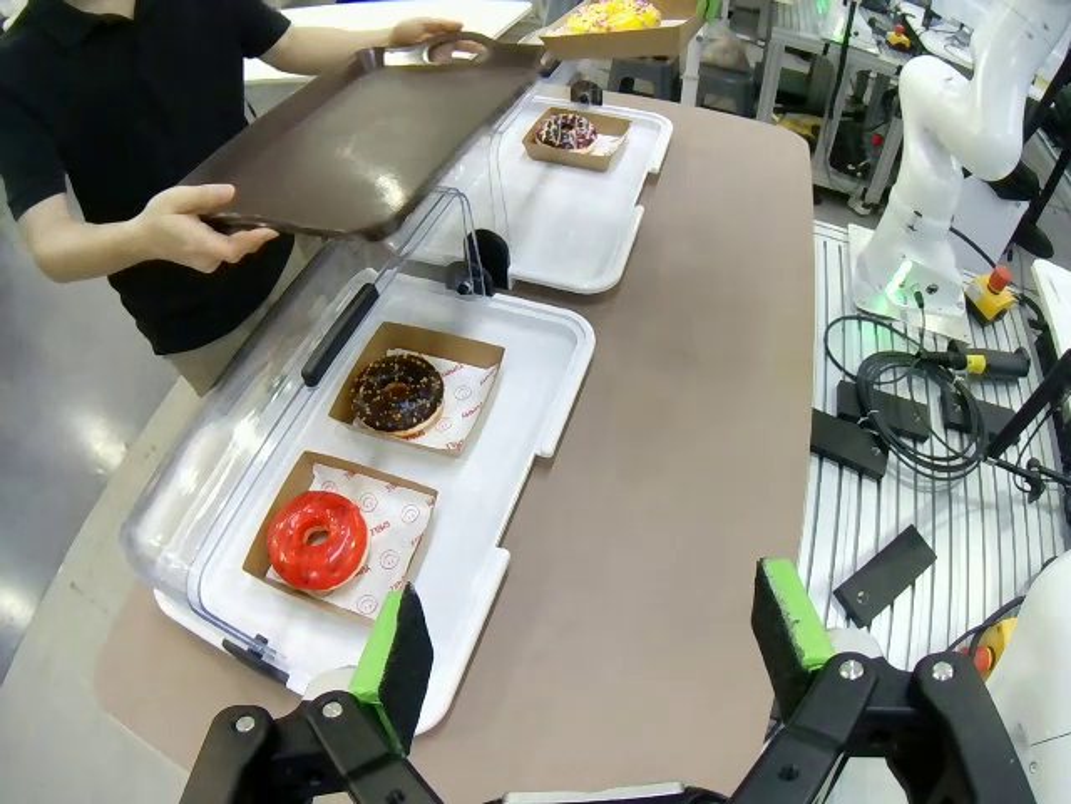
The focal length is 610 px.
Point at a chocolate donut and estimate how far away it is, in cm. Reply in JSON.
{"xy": [397, 391], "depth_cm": 59.6}
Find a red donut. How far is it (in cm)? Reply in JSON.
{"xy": [320, 540], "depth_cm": 50.8}
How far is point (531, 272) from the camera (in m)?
0.69
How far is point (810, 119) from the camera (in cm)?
228.6
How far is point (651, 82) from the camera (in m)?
2.21
